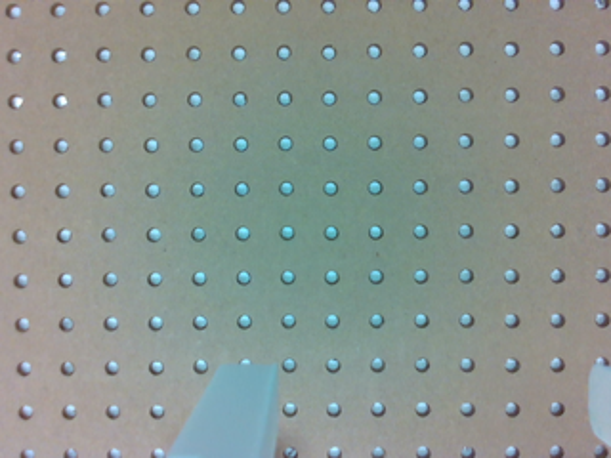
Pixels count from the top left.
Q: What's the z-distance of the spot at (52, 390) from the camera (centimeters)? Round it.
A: About 33 centimeters.
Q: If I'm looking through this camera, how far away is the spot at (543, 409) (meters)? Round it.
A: About 0.33 meters.
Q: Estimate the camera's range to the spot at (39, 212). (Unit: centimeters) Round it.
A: About 33 centimeters.
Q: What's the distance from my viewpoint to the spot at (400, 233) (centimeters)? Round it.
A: About 33 centimeters.
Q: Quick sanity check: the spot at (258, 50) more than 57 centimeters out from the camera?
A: No.
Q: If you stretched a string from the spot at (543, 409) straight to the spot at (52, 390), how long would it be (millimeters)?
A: About 274 millimeters.
